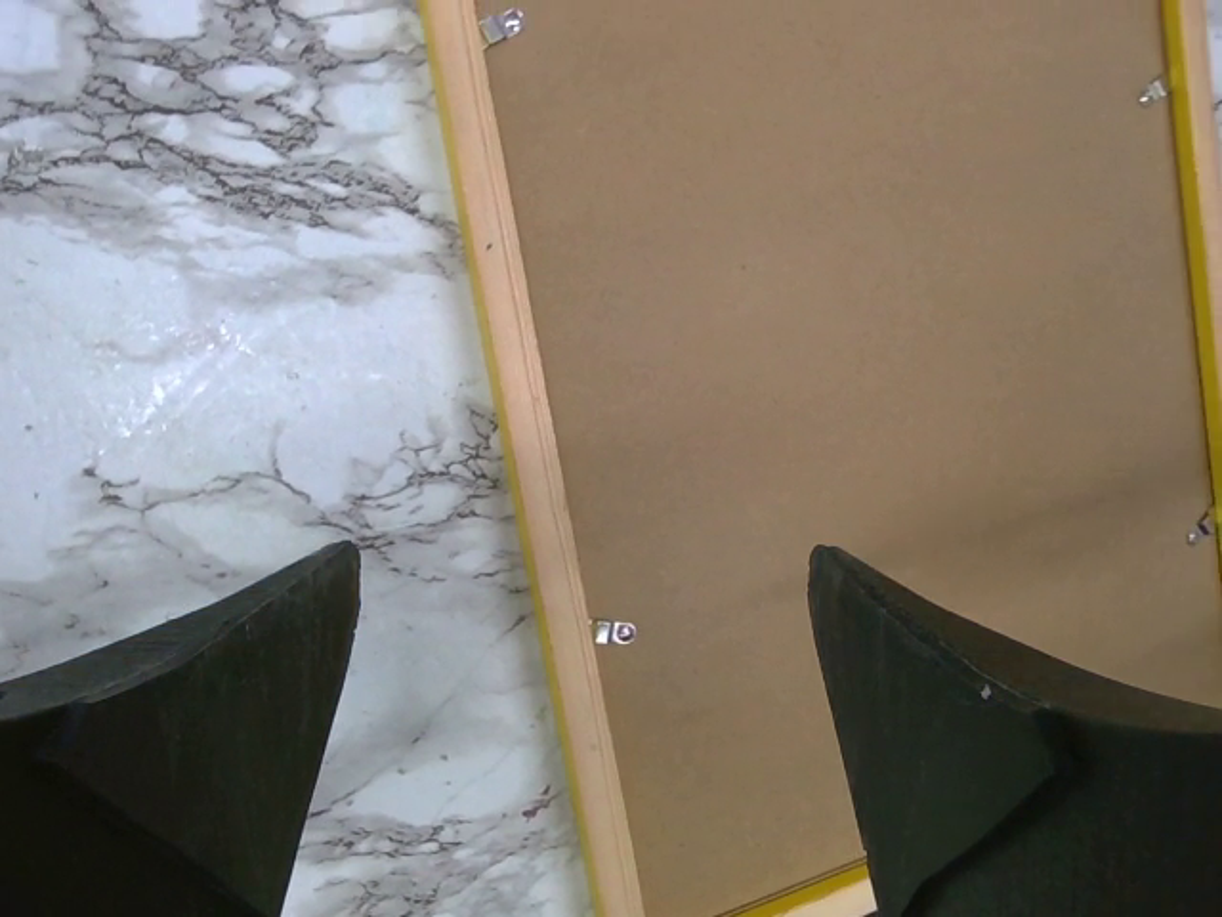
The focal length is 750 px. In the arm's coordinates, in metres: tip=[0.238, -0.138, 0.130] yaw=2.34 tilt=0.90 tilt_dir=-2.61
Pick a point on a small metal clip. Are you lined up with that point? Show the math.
Small metal clip: pixel (503, 27)
Going straight down, the gripper lands at: (501, 520)
Gap right in the picture ≈ -0.002 m
Gap up in the picture ≈ 0.166 m
Picture right, in the arm's axes = (cos(yaw), sin(yaw)) = (cos(2.34), sin(2.34)) = (-0.696, 0.718)
Picture up, in the arm's axes = (-sin(yaw), cos(yaw)) = (-0.718, -0.696)
Move = gap right × picture right + gap up × picture up = -0.002 × (-0.696, 0.718) + 0.166 × (-0.718, -0.696) = (-0.118, -0.117) m
Target = tip + move = (0.238, -0.138) + (-0.118, -0.117) = (0.120, -0.255) m
Length of the move = √((-0.118)² + (-0.117)²) = 0.166 m
Lined up (within 0.02 m)? 0.166 ≥ 0.02, so no
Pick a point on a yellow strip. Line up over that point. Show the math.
Yellow strip: pixel (1186, 170)
Going straight down, the gripper lands at: (501, 520)
Gap right in the picture ≈ 0.305 m
Gap up in the picture ≈ 0.153 m
Picture right, in the arm's axes = (cos(yaw), sin(yaw)) = (cos(2.34), sin(2.34)) = (-0.696, 0.718)
Picture up, in the arm's axes = (-sin(yaw), cos(yaw)) = (-0.718, -0.696)
Move = gap right × picture right + gap up × picture up = 0.305 × (-0.696, 0.718) + 0.153 × (-0.718, -0.696) = (-0.322, 0.113) m
Target = tip + move = (0.238, -0.138) + (-0.322, 0.113) = (-0.084, -0.025) m
Length of the move = √((-0.322)² + 0.113²) = 0.341 m
Lined up before moving (within 0.02 m)? 0.341 ≥ 0.02, so no
